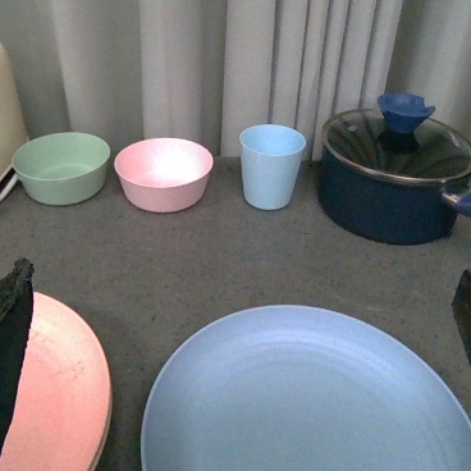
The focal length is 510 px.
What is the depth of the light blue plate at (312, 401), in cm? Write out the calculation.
Real size ~ 21.1 cm
Edges: (152, 387), (448, 387)
Size in the image = 448 - 152 = 296 px
Depth = focal length * real size / size in the image = 510 * 21.1 / 296 = 36.4 cm
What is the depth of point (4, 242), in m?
0.55
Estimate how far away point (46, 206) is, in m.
0.60
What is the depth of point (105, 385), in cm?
36.0
